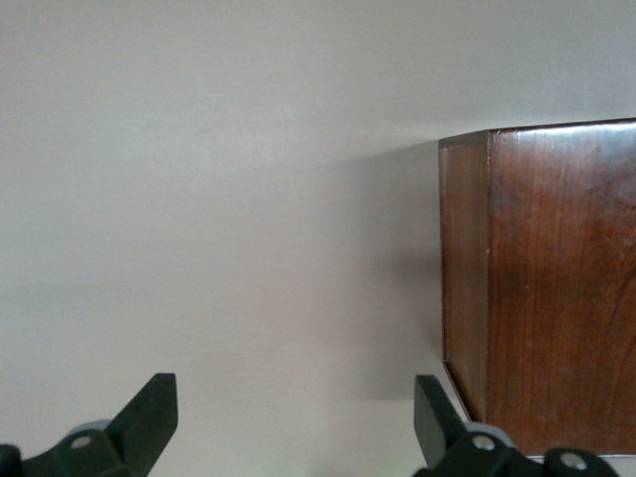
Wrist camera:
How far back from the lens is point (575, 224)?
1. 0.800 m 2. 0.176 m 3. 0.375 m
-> 3.
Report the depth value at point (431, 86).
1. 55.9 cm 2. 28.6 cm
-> 1.
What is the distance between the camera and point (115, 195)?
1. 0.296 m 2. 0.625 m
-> 2.
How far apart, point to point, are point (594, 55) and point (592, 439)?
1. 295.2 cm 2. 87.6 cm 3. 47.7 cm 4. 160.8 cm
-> 3.
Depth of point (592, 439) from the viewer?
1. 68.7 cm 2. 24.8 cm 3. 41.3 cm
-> 3.
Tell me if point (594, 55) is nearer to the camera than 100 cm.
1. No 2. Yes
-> 2.
